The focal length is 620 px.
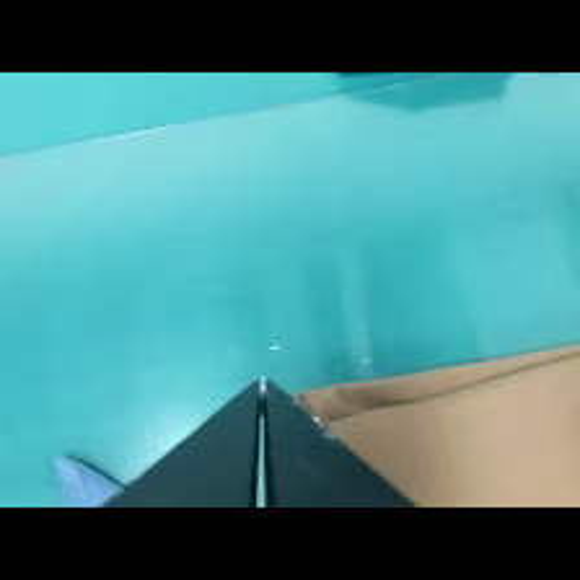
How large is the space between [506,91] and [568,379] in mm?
290

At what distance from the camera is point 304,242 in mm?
558

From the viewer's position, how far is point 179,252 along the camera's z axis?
1.843 ft

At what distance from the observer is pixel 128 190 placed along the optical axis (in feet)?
1.938

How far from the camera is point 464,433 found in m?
0.476

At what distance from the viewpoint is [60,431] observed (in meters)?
0.517

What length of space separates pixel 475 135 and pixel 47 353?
1.445 feet

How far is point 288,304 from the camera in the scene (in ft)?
1.772

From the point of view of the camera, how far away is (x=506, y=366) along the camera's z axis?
49.9 cm

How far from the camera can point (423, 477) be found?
467mm

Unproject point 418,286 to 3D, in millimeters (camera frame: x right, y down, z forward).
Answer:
(128, -12, 538)

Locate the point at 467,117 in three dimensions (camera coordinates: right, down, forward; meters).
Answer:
(0.189, -0.176, 0.598)

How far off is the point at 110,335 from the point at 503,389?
33.0cm

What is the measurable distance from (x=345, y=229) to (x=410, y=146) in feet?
0.354

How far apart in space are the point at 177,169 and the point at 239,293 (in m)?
0.143

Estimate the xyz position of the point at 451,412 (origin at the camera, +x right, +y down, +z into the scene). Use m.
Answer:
(0.141, 0.088, 0.483)

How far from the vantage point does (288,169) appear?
0.585 metres

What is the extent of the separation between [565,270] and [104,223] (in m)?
0.411
